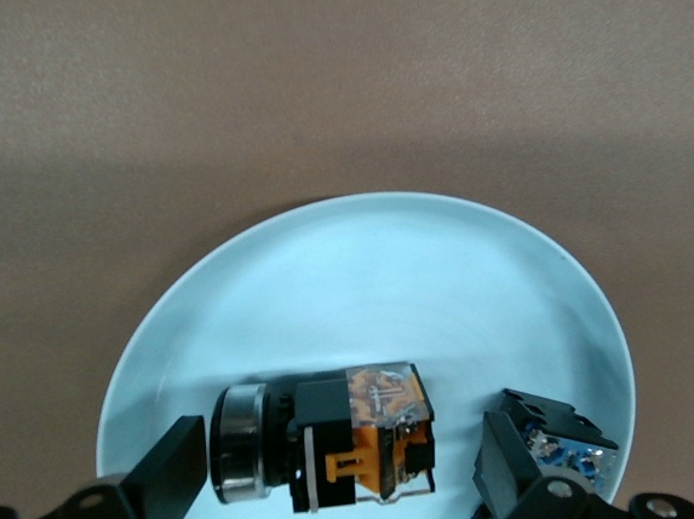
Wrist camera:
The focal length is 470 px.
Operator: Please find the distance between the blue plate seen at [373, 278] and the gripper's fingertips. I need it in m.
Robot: 0.052
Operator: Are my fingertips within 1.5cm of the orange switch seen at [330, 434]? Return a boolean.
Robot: false
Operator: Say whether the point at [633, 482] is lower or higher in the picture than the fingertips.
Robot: lower
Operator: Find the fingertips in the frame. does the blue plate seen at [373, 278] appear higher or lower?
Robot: higher
